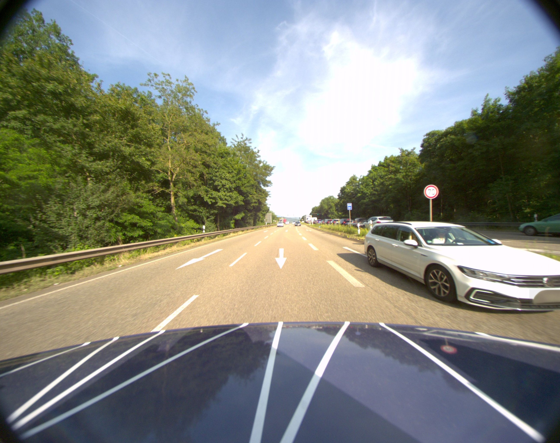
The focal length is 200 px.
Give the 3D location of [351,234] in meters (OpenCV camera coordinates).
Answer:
(6.35, 0.93, 17.73)

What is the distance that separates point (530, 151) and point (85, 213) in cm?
3179

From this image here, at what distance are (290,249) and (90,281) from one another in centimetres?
865

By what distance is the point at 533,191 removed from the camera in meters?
16.1

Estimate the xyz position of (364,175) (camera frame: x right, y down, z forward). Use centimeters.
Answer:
(2418, -1381, 5687)

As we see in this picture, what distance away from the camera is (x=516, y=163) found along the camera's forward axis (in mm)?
18806

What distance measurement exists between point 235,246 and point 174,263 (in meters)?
5.41

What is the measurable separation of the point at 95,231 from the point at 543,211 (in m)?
31.1

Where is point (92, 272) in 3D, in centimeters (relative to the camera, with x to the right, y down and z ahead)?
(-659, 170, 686)

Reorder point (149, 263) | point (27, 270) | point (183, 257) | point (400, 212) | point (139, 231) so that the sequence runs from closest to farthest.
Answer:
point (27, 270), point (149, 263), point (183, 257), point (139, 231), point (400, 212)

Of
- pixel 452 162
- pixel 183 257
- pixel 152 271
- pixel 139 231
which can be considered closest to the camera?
pixel 152 271

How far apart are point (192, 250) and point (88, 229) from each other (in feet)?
15.9

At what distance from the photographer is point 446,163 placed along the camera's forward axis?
83.3 feet

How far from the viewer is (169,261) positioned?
28.9ft

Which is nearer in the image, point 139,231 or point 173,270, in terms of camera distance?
point 173,270

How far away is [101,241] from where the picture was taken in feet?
30.6

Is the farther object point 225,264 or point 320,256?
point 320,256

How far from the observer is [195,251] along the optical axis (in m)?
11.9

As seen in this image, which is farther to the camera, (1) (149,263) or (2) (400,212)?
(2) (400,212)

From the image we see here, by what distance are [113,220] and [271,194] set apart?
33.0 meters

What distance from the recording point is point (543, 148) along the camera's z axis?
51.6ft

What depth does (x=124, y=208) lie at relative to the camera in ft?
32.3

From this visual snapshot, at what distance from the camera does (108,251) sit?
7.50 m
